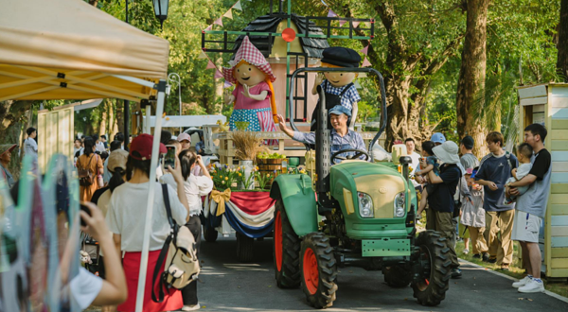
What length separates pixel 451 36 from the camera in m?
23.0

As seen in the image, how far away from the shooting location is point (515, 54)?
22.4 metres

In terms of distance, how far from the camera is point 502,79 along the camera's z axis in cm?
1672

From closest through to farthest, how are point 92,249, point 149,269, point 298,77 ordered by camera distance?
point 149,269, point 92,249, point 298,77

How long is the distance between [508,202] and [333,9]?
14.4 meters

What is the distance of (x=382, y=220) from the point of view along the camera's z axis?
690cm

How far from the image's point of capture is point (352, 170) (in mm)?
7223

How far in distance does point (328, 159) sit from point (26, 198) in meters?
5.28

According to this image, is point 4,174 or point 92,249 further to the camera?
point 4,174

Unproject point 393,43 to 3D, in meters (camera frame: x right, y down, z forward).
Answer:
(3.66, -3.78, 22.31)

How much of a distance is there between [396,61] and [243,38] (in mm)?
9140

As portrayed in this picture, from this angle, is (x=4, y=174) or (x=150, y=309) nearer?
(x=150, y=309)

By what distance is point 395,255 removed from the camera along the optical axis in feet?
22.3

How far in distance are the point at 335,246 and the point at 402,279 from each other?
3.99ft

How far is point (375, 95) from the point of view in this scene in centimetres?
4256

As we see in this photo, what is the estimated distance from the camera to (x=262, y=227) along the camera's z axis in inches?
381

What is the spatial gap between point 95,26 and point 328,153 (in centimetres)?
341

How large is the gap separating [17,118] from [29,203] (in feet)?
33.4

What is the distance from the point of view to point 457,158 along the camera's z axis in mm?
9078

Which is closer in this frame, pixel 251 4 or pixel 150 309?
pixel 150 309

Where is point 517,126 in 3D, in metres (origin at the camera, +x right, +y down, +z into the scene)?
(5.31, -0.68, 15.17)

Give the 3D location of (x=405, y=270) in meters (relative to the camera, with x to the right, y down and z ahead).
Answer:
(1.40, 1.32, 7.67)

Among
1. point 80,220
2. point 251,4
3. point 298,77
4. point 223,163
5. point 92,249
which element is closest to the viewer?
point 80,220
